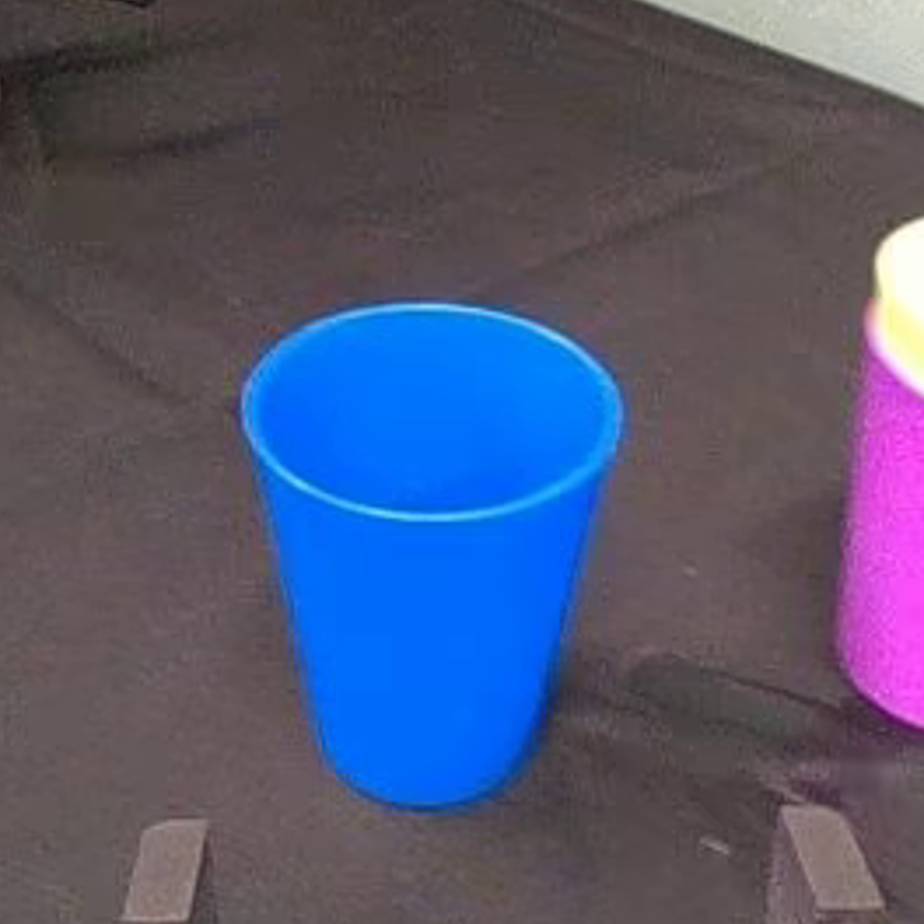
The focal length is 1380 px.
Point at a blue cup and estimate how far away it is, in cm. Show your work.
Position in the image: (435, 442)
Edges: (406, 305), (517, 772)
Span in pixels = √((517 − 406)² + (772 − 305)²) = 480 px
Actual span ≈ 9.3 cm
Distance from the camera = focal length × actual span / span in pixels = 1380 × 9.3 / 480 = 26.7 cm
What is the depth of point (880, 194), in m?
0.488
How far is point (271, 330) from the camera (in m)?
0.409
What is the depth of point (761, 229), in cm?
46.6
